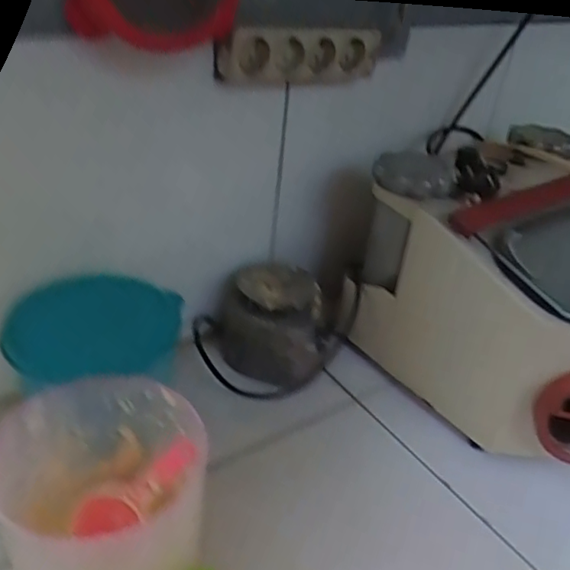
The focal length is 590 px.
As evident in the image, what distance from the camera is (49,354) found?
1.952 ft

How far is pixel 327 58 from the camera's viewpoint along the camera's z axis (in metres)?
0.705

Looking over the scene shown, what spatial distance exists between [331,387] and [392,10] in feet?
1.563

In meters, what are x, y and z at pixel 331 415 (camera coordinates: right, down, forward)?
(0.057, 0.160, 0.722)

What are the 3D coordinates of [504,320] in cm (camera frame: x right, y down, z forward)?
(22.5, 3.6, 60.2)

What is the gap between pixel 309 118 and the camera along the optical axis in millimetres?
1223

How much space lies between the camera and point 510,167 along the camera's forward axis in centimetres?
79.7

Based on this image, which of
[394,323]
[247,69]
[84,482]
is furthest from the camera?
[394,323]

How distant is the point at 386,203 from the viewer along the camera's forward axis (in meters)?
0.710

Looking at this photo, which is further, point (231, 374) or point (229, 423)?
point (231, 374)

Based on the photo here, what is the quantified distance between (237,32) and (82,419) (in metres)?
0.407

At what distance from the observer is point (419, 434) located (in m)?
0.709

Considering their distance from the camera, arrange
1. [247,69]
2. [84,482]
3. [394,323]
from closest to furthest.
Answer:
1. [84,482]
2. [247,69]
3. [394,323]

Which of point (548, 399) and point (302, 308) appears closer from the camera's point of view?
point (548, 399)

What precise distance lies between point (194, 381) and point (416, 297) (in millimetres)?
283

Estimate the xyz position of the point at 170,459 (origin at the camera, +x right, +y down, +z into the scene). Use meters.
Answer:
(-0.100, 0.151, 0.510)

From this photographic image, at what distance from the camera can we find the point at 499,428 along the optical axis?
64.9cm

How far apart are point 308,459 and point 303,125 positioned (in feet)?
2.536

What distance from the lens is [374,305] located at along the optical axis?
2.471 feet

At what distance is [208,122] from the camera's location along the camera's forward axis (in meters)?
0.724

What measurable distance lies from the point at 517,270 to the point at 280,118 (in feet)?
1.060

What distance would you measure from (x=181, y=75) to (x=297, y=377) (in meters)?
0.392

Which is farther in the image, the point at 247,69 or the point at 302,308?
the point at 302,308
